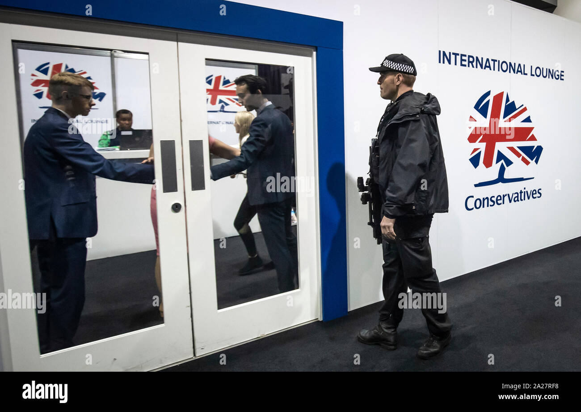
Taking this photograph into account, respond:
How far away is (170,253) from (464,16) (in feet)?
10.5

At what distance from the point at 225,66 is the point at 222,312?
1497mm

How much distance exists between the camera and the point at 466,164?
137 inches

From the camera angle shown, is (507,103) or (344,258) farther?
(507,103)

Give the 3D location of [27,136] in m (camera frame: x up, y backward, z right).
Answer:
(0.33, -1.78, -1.25)

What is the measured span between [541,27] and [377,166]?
338 centimetres

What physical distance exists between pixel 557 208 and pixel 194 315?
175 inches

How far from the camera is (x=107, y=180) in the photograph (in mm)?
1974

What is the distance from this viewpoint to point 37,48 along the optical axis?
1764 millimetres

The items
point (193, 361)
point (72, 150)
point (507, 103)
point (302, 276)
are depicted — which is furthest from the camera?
point (507, 103)

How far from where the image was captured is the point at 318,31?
248cm

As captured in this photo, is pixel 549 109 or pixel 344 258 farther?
pixel 549 109

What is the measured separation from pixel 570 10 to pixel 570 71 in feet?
3.68

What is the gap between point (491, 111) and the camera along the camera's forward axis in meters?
3.65

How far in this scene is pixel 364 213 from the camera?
2.88m

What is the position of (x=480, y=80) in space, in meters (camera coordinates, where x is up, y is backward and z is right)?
(1.18, -3.54, 1.79)

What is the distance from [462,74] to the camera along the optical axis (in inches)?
133

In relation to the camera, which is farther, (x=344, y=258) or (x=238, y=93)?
(x=344, y=258)

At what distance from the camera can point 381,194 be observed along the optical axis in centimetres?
222

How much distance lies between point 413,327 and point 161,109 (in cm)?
213

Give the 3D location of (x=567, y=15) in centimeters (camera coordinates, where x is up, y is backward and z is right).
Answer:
(254, -500, 369)

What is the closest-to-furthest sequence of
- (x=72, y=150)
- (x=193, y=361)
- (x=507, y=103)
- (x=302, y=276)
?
(x=72, y=150), (x=193, y=361), (x=302, y=276), (x=507, y=103)
